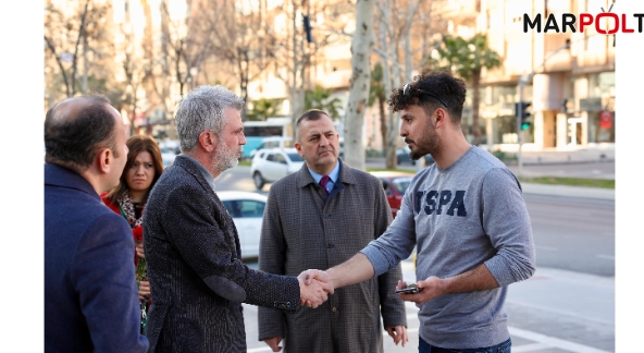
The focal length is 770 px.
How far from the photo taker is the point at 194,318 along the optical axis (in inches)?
122

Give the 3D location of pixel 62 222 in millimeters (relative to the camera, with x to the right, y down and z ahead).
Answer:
(-770, 137, 2301)

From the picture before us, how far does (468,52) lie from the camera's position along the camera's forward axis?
1980 inches

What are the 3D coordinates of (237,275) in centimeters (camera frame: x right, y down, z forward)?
(-34, 39, 309)

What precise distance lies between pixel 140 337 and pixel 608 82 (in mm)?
61795

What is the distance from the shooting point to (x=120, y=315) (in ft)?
7.47

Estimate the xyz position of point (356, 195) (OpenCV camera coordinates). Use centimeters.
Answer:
(19, 11, 436)

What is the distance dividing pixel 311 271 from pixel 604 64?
59387 millimetres

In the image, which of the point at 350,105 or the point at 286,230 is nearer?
the point at 286,230

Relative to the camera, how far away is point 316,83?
6959 cm

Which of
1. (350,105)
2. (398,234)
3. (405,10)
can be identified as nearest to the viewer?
(398,234)

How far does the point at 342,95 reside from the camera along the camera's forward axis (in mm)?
77502

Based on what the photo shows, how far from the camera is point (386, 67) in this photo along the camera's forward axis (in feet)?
122

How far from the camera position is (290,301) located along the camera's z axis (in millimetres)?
3252

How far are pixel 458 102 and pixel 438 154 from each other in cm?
25

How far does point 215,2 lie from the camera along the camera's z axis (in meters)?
41.2

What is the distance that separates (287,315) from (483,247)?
1.42 metres

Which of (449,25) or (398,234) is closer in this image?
(398,234)

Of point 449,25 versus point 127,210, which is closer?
point 127,210

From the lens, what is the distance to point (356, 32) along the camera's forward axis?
12.2 metres

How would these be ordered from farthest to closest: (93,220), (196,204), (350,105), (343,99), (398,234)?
(343,99) → (350,105) → (398,234) → (196,204) → (93,220)

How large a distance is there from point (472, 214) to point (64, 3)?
32.6m

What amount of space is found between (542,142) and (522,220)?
64.9m
